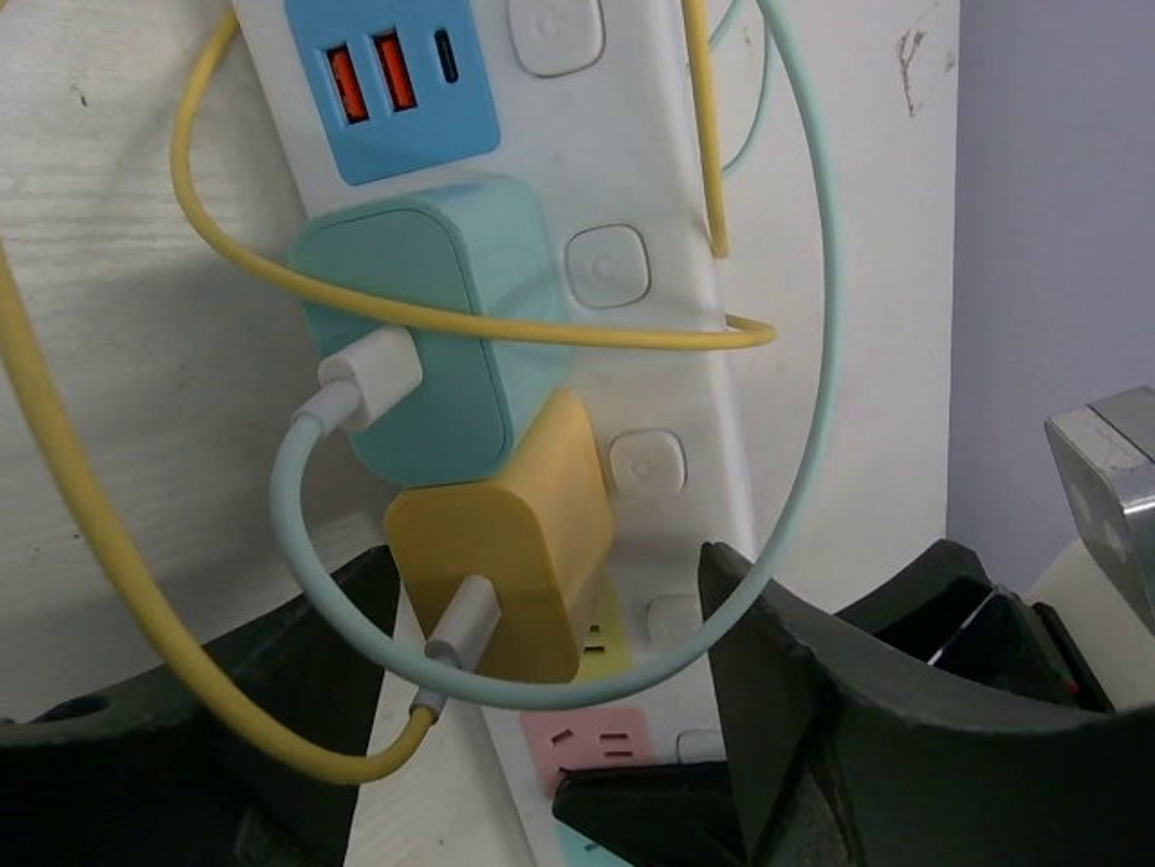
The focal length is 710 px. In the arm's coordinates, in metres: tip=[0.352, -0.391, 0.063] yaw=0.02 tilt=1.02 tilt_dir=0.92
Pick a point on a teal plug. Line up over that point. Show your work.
Teal plug: at (428, 266)
Going straight down, the gripper lands at: (550, 555)
Gap right in the picture ≈ -0.041 m
Gap up in the picture ≈ 0.054 m
Picture right, in the arm's axes = (cos(yaw), sin(yaw)) = (cos(0.02), sin(0.02)) = (1.000, 0.020)
Picture up, in the arm's axes = (-sin(yaw), cos(yaw)) = (-0.020, 1.000)
Move = gap right * picture right + gap up * picture up = -0.041 * (1.000, 0.020) + 0.054 * (-0.020, 1.000) = (-0.042, 0.053) m
Goal = tip + move = (0.352, -0.391) + (-0.042, 0.053) = (0.310, -0.338) m
Distance to move = sqrt((-0.042)^2 + 0.053^2) = 0.068 m
Already lined up (within 0.02 m)? 0.068 >= 0.02, so no
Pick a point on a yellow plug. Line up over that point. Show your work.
Yellow plug: at (515, 544)
Going straight down, the gripper lands at: (550, 555)
Gap right in the picture ≈ -0.027 m
Gap up in the picture ≈ 0.012 m
Picture right, in the arm's axes = (cos(yaw), sin(yaw)) = (cos(0.02), sin(0.02)) = (1.000, 0.020)
Picture up, in the arm's axes = (-sin(yaw), cos(yaw)) = (-0.020, 1.000)
Move = gap right * picture right + gap up * picture up = -0.027 * (1.000, 0.020) + 0.012 * (-0.020, 1.000) = (-0.027, 0.011) m
Goal = tip + move = (0.352, -0.391) + (-0.027, 0.011) = (0.325, -0.380) m
Distance to move = sqrt((-0.027)^2 + 0.011^2) = 0.029 m
Already lined up (within 0.02 m)? 0.029 >= 0.02, so no
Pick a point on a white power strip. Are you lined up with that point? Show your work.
White power strip: at (632, 199)
Going straight down, the gripper lands at: (550, 555)
Gap right in the picture ≈ -0.003 m
Gap up in the picture ≈ 0.069 m
Picture right, in the arm's axes = (cos(yaw), sin(yaw)) = (cos(0.02), sin(0.02)) = (1.000, 0.020)
Picture up, in the arm's axes = (-sin(yaw), cos(yaw)) = (-0.020, 1.000)
Move = gap right * picture right + gap up * picture up = -0.003 * (1.000, 0.020) + 0.069 * (-0.020, 1.000) = (-0.004, 0.069) m
Goal = tip + move = (0.352, -0.391) + (-0.004, 0.069) = (0.348, -0.322) m
Distance to move = sqrt((-0.004)^2 + 0.069^2) = 0.069 m
Lined up (within 0.02 m)? 0.069 >= 0.02, so no
